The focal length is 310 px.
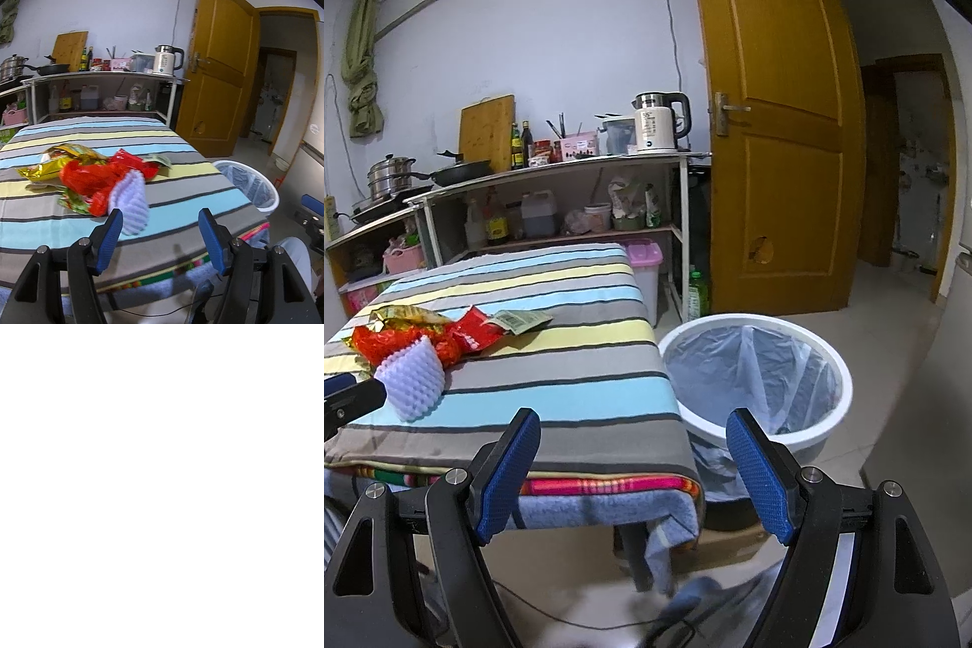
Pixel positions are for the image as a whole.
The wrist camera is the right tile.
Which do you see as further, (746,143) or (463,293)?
(746,143)

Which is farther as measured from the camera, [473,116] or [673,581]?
[473,116]

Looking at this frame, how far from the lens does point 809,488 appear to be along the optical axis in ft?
0.214

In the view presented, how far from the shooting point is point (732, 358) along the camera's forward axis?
1.490ft

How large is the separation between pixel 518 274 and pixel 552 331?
0.242m

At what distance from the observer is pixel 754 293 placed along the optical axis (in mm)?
1318

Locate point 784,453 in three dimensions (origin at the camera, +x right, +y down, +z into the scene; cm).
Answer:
(4.3, 3.9, 8.2)

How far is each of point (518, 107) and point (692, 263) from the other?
115.5cm

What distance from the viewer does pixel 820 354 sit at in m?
0.363

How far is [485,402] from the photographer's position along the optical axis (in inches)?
9.07

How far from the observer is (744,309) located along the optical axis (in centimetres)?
134.6

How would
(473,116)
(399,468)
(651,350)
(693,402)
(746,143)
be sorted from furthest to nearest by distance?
(473,116) > (746,143) > (693,402) > (651,350) > (399,468)

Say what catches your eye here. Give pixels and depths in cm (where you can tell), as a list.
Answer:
- pink-lidded box (645,278)
- foam sheet (413,381): 20.3 cm
- white bin (757,374): 44.8 cm

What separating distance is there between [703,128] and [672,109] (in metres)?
0.488

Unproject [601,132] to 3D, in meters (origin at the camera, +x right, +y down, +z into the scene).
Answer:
(-0.183, -0.802, 1.096)

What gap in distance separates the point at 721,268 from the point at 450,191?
3.734 ft

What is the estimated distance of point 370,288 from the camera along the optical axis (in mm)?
1032

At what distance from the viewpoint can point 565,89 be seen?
111.4 centimetres
